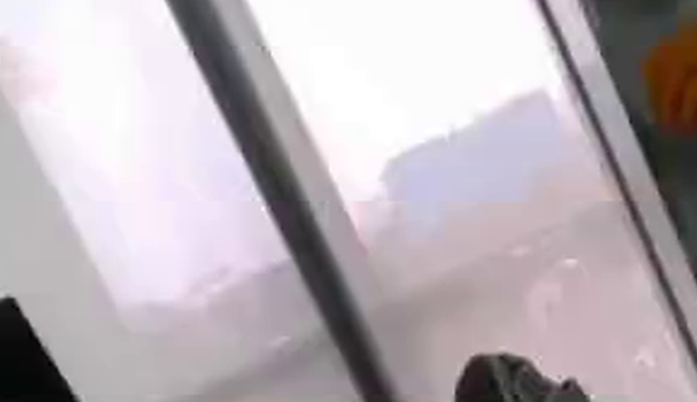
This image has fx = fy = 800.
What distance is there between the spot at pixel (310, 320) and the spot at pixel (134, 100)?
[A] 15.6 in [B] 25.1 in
[B]
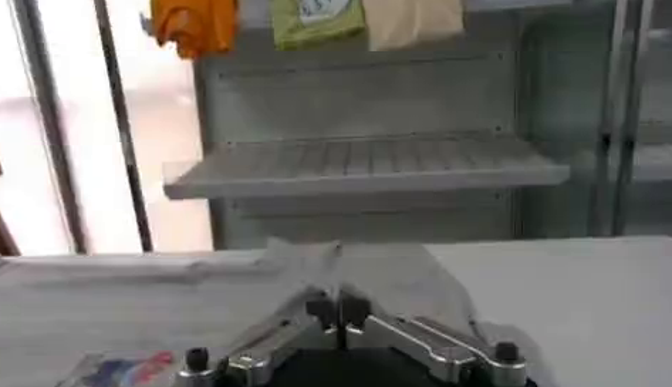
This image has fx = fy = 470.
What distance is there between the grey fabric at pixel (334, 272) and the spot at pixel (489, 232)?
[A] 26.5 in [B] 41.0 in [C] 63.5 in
[B]
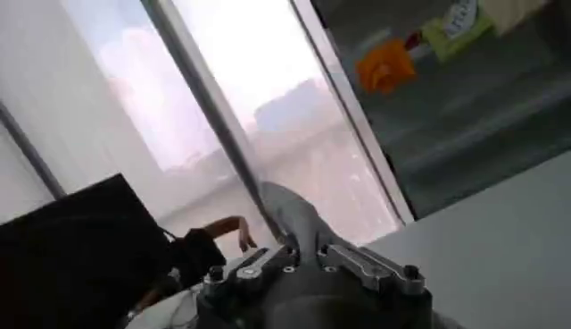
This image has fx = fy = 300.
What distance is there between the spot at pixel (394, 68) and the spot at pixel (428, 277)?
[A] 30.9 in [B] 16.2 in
[A]
